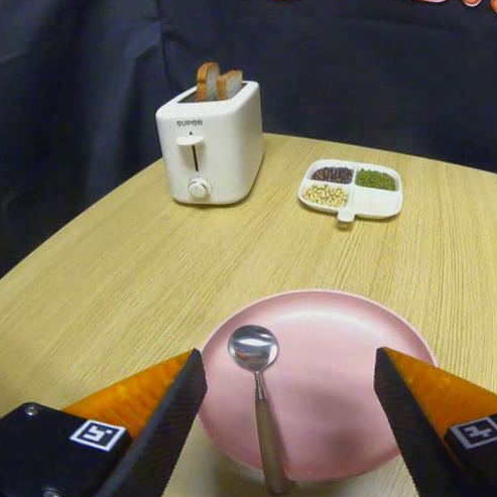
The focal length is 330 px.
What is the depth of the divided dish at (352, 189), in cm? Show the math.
Real size ≈ 15.9 cm
Edges: (299, 185), (402, 199)
Apparent size = √((402 − 299)² + (199 − 185)²) = 104 px
Depth = focal length × real size / apparent size = 330 × 15.9 / 104 = 50.5 cm
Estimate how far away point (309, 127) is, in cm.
79.1
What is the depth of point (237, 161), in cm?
43.1
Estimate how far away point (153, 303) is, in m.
0.315
